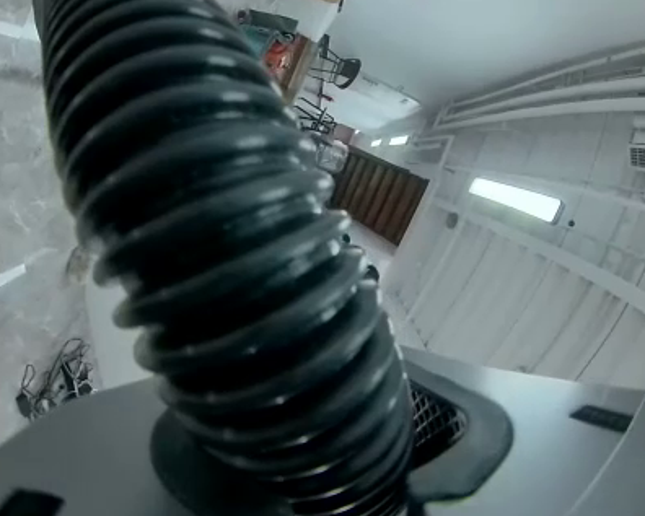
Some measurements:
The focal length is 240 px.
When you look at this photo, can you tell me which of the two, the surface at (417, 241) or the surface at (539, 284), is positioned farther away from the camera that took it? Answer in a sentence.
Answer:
That would be the surface at (417, 241).
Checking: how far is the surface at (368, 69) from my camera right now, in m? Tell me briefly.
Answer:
Depth: 3.34 m.
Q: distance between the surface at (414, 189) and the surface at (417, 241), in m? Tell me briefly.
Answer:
About 1.00 m, straight-line.
